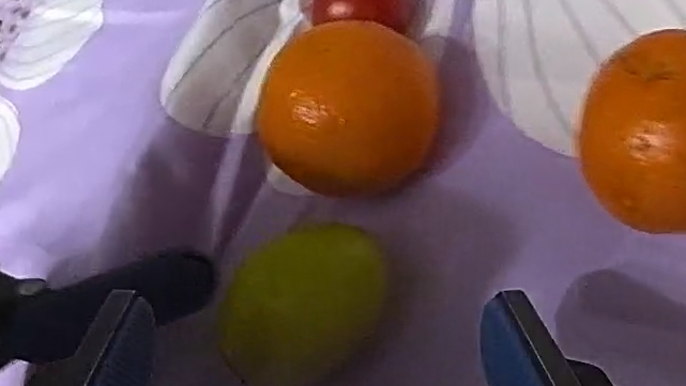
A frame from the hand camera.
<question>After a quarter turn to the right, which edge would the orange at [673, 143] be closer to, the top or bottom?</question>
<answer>bottom</answer>
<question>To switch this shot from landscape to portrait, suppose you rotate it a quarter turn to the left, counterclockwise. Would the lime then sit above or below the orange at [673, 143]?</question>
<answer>below</answer>
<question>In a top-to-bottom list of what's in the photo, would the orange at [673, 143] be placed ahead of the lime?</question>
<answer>yes</answer>
